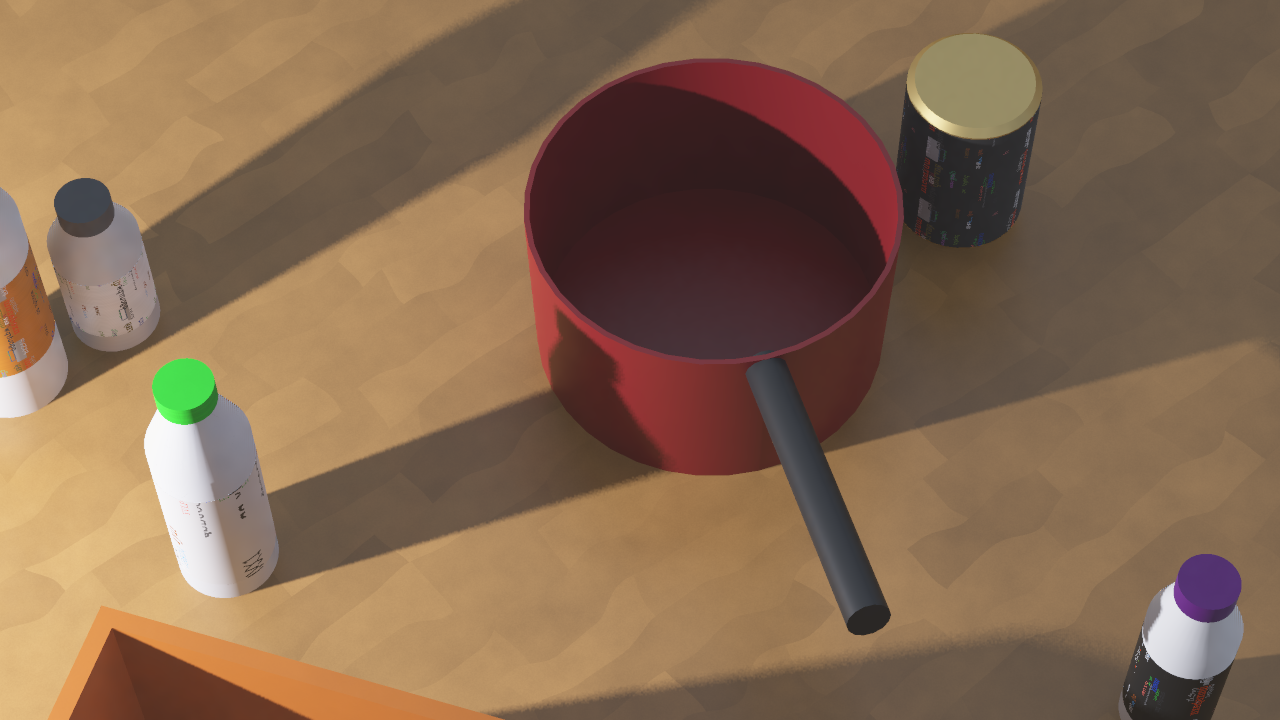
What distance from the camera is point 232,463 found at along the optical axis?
4.416 ft

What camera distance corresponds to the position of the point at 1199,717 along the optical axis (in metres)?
1.36

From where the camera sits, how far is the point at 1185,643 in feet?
4.28

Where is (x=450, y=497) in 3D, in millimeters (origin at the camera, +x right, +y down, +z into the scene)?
(-102, 74, 1474)

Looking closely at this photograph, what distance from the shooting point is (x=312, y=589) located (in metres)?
1.44

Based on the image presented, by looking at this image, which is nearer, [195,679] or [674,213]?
[195,679]

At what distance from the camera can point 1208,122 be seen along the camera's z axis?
1.61m

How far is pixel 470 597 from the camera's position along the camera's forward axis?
1.44m

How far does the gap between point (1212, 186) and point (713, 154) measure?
0.29 meters

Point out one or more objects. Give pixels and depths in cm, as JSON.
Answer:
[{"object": "pot", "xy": [719, 267], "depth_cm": 155.1}, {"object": "bottle", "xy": [102, 267], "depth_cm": 146.4}]

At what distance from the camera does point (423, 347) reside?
1.53m

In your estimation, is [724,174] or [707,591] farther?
[724,174]

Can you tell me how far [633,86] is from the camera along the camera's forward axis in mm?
1492

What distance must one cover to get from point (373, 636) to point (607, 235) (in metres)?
0.28

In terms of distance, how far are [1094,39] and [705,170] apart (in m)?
0.26

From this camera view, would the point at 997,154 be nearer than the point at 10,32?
Yes

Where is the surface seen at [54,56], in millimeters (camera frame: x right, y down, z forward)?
(-352, -182, 1644)

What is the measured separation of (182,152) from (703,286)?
320 mm
